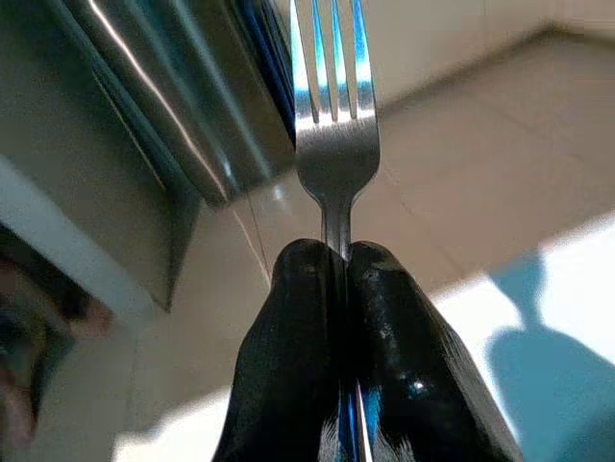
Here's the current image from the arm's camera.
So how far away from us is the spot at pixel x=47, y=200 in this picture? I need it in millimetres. 942 mm
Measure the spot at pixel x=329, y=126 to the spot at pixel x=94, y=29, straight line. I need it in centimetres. 119.9 cm
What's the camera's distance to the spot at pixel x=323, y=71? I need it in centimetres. 12.2 cm
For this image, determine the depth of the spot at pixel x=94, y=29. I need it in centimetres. 103.9 cm
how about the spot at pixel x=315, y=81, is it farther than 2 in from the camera yes
